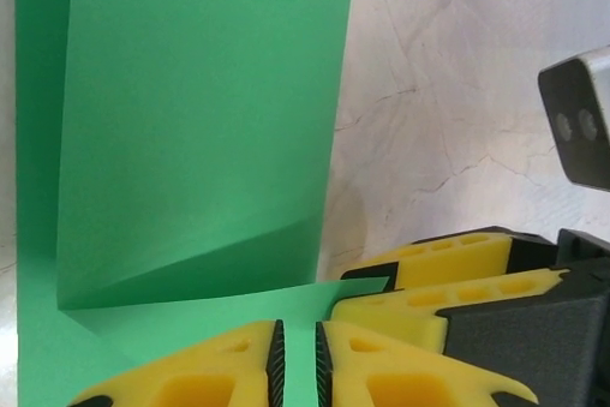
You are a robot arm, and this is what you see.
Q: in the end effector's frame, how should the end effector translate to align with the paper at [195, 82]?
2.6 centimetres to the left, 3.9 centimetres up.
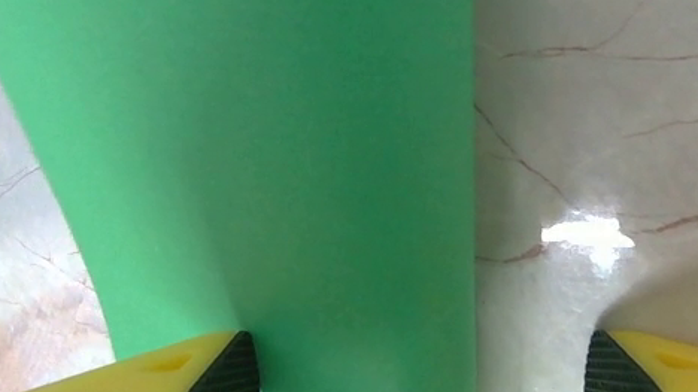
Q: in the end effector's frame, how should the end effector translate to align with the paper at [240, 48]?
2.9 centimetres to the left, 4.4 centimetres up.
